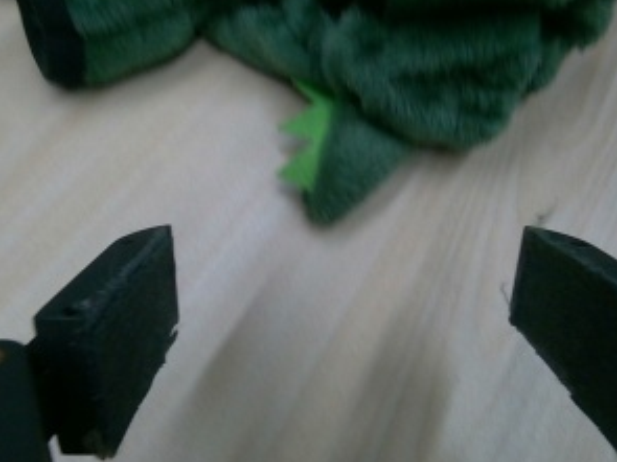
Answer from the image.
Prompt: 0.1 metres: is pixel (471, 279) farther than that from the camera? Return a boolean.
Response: True

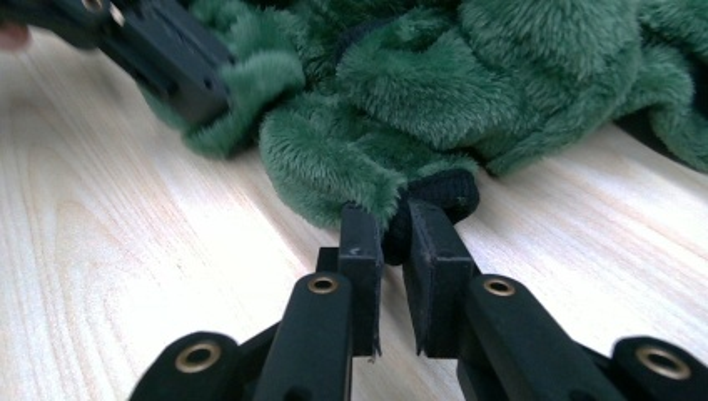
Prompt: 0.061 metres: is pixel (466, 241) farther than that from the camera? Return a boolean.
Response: True

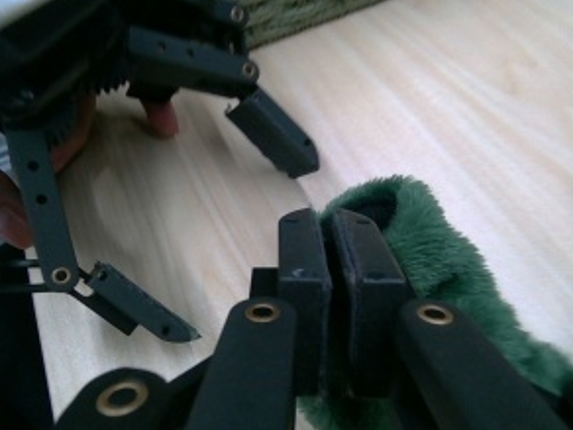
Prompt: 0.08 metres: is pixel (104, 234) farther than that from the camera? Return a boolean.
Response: True

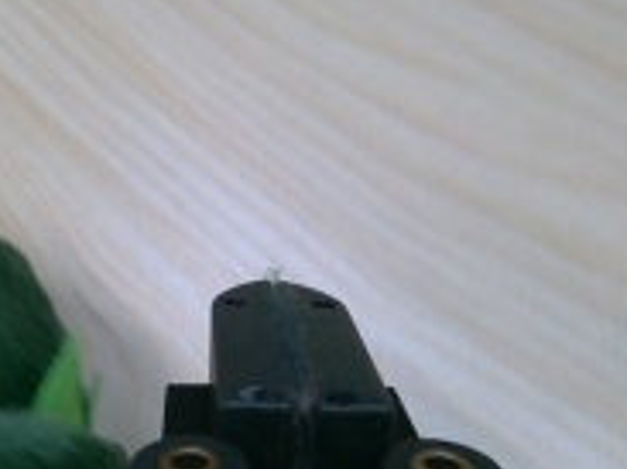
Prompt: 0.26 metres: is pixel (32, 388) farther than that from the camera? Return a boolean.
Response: False

